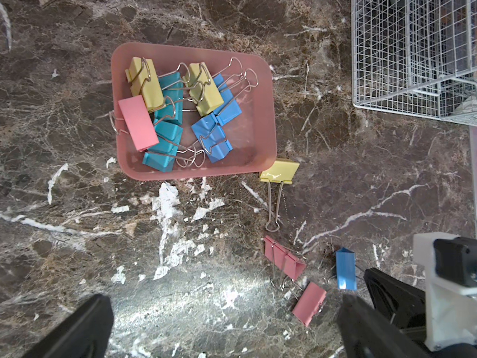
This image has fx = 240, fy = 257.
If columns are counted from the image's right edge, is the blue clip @ [344, 254]'s column number minus the pink clip @ [133, 109]'s negative or positive? Answer: negative
Going to the yellow clip @ [145, 86] and then back again, does the gripper move rightward first, in the camera's view? Answer: no
Were the yellow clip @ [145, 86] exchanged with an item placed at the very middle of the picture, in which direction, left or right, would the yellow clip @ [145, 86] be carried? Answer: right
A robot computes the horizontal offset from the blue clip @ [344, 254] to the pink clip @ [133, 109] in image pixels, with x increasing rightward. Is that offset positive or negative? Answer: negative
